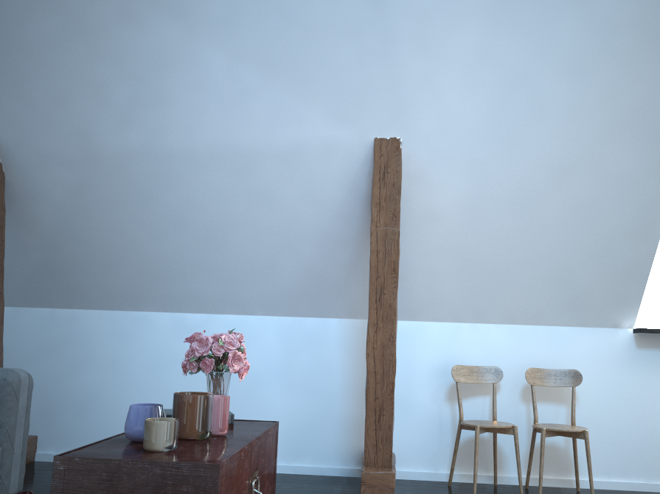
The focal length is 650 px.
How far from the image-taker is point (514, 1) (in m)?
3.00

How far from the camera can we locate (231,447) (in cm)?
188

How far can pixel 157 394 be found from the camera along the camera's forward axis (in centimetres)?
410

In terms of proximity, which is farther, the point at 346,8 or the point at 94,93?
the point at 94,93

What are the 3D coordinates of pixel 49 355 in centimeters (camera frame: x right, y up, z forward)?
(-178, -69, 419)

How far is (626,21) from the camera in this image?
3001 millimetres

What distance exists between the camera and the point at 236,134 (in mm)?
3477

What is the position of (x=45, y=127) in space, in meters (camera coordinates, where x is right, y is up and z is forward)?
(-1.53, 0.64, 3.56)

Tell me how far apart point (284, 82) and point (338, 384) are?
185 cm

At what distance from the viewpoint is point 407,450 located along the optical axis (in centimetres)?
393

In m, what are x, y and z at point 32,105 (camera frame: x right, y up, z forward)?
(-1.56, 0.74, 3.49)

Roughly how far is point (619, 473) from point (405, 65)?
267 cm

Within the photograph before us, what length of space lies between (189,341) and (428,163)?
5.63 feet

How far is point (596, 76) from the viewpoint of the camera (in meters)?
3.15

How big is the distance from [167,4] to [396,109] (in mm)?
1212

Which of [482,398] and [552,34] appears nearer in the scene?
[552,34]

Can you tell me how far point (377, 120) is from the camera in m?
3.37

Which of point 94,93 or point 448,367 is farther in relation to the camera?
point 448,367

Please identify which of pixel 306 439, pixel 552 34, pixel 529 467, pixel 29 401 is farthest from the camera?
pixel 306 439

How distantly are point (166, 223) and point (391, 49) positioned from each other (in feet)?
5.33

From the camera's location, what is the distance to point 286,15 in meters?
3.13

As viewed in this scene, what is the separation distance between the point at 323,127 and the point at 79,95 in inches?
50.3

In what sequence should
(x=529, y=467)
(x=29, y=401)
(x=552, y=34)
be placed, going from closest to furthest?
(x=552, y=34) → (x=29, y=401) → (x=529, y=467)
